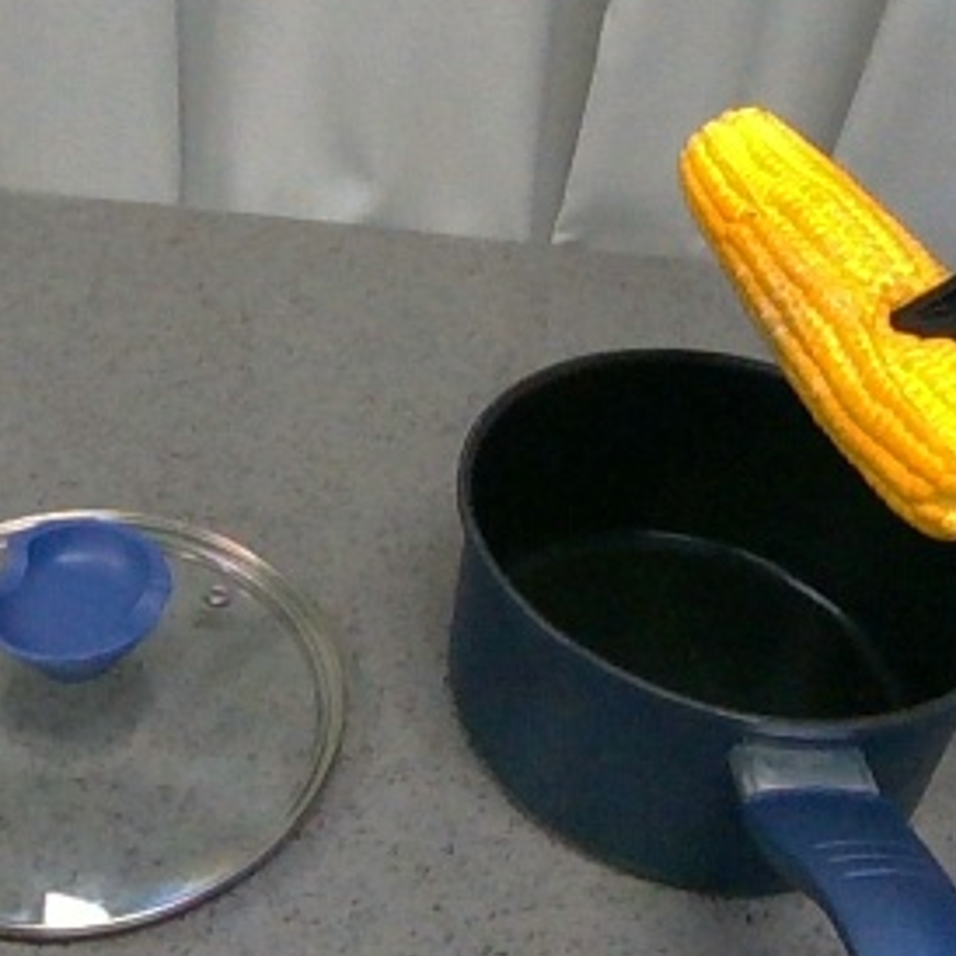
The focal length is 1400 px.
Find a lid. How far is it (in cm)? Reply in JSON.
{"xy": [54, 790], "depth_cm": 41.9}
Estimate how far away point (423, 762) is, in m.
0.438
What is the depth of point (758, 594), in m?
0.500
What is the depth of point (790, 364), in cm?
37.7
